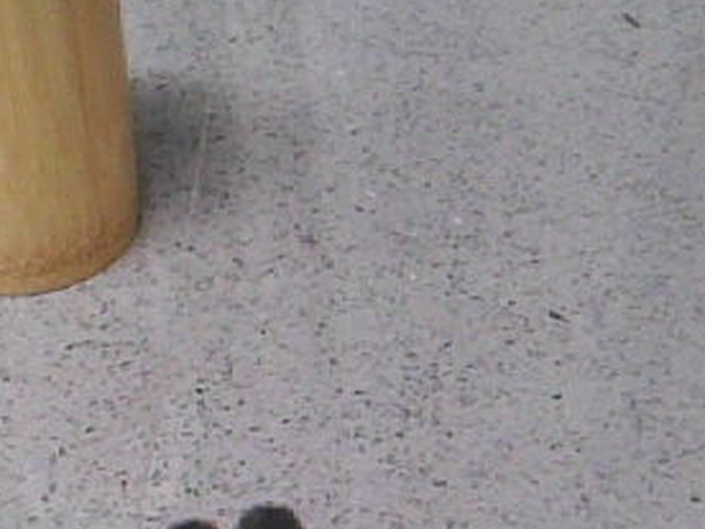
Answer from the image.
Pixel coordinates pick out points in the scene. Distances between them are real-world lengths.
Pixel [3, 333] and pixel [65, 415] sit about 4 centimetres from each other.
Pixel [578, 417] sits 38 centimetres from the camera.
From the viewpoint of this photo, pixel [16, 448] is 36 centimetres away.
